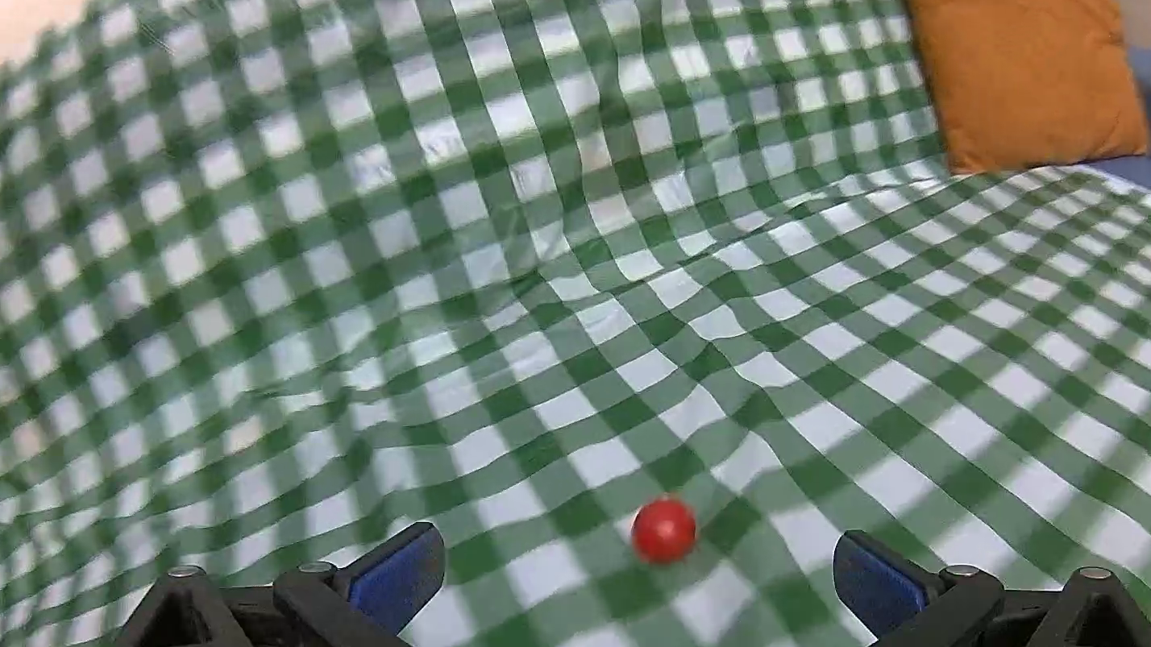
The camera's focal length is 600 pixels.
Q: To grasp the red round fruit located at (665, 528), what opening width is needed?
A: ~3 centimeters.
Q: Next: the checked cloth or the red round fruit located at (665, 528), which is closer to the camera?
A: The red round fruit.
